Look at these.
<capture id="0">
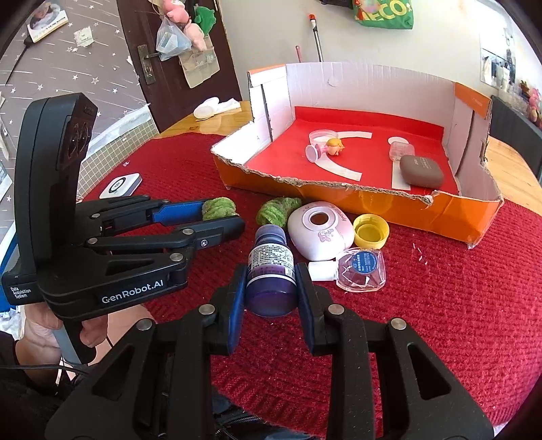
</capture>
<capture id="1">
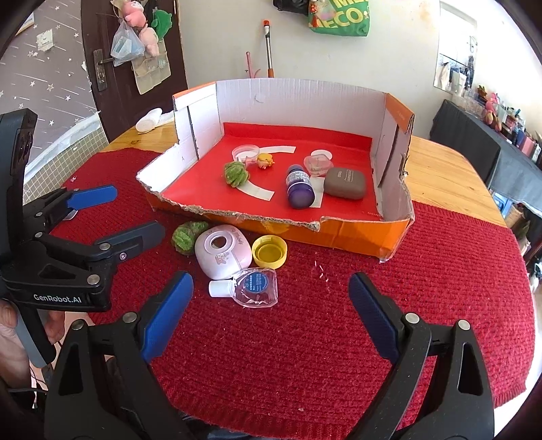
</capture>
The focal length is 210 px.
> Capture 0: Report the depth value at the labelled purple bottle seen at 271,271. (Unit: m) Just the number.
0.101
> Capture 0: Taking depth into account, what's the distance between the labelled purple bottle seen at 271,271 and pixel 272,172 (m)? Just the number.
0.153
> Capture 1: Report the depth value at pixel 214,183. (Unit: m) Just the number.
0.257
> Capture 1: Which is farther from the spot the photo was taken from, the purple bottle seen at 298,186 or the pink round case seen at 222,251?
purple bottle
